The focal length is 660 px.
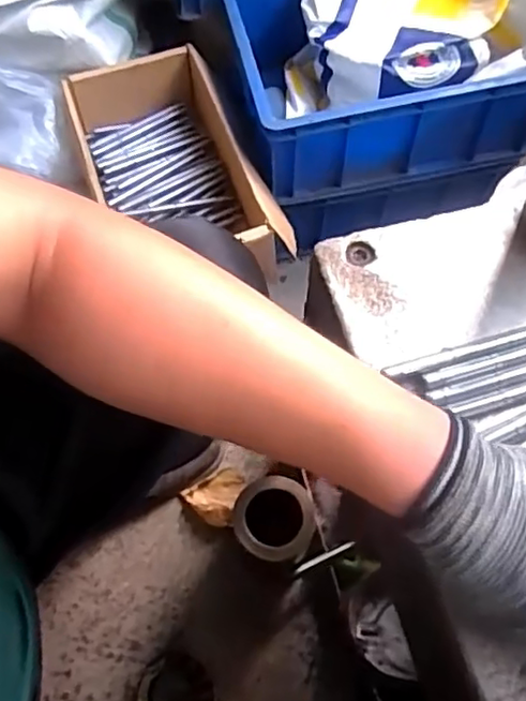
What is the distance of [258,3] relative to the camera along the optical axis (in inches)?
35.54

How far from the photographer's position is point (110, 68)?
2.990 feet

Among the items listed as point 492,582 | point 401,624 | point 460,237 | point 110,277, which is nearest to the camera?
point 492,582

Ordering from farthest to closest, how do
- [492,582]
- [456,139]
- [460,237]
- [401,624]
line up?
1. [456,139]
2. [401,624]
3. [460,237]
4. [492,582]

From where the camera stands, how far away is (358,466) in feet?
1.098

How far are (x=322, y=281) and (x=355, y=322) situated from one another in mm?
40

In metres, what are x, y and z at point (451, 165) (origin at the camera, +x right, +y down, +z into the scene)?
(0.254, -0.252, 0.900)

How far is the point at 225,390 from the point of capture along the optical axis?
1.167 ft

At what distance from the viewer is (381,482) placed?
0.331m

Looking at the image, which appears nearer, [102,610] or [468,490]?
[468,490]

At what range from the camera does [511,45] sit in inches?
32.81

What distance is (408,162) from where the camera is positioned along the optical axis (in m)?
0.869

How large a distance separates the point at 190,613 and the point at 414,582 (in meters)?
0.261

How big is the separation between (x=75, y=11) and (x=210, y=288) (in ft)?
2.266

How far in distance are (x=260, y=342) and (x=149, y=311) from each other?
0.063 meters

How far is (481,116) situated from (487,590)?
2.228 ft

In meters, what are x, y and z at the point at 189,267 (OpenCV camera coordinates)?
(-0.041, -0.046, 0.359)

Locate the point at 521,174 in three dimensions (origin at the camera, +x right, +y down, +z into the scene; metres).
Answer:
(0.201, -0.139, 0.524)

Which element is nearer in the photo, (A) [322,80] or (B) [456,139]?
(B) [456,139]

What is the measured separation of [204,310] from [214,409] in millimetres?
57

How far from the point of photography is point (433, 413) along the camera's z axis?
34.4 cm

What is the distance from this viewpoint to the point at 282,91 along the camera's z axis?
93.1cm

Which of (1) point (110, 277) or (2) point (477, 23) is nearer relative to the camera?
(1) point (110, 277)
